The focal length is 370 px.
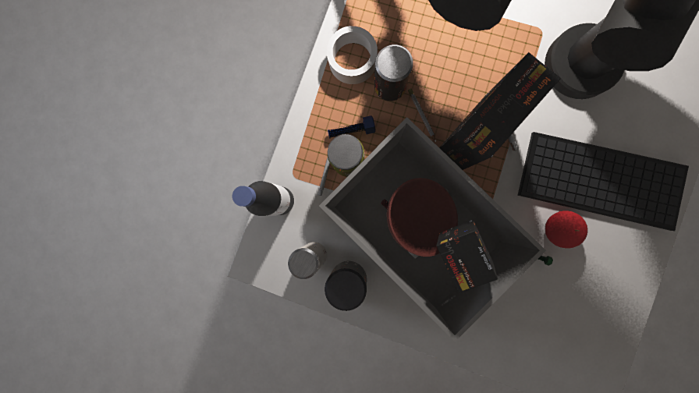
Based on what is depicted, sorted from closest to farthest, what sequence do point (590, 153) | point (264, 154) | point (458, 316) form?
point (458, 316) → point (590, 153) → point (264, 154)

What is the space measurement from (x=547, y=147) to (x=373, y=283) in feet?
1.439

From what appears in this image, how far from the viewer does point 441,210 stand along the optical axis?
670 mm

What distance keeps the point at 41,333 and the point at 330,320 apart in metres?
1.292

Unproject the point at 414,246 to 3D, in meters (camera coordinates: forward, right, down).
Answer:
(0.645, 0.113, 0.087)

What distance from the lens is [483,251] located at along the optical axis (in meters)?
0.529

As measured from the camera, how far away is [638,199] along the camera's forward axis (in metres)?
0.720

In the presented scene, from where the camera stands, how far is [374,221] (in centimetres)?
75.8

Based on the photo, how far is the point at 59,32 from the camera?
5.617 ft

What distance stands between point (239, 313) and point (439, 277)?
44.99 inches

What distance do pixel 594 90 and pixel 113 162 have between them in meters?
1.806

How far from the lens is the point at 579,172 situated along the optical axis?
728 millimetres

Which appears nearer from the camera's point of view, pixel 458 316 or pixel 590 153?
pixel 458 316

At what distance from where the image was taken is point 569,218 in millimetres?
683

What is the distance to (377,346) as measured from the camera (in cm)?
157.9

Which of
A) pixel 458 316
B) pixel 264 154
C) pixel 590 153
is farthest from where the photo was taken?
pixel 264 154

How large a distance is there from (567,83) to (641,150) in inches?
8.12

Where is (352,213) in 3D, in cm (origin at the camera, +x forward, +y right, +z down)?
(76.1, 0.6, 3.4)

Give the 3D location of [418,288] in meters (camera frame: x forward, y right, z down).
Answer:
(0.748, 0.139, 0.184)

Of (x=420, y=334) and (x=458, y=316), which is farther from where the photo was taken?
(x=420, y=334)

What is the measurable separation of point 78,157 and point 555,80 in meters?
1.902

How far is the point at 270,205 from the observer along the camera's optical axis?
0.618 meters

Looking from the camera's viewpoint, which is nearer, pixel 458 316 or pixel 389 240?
pixel 458 316
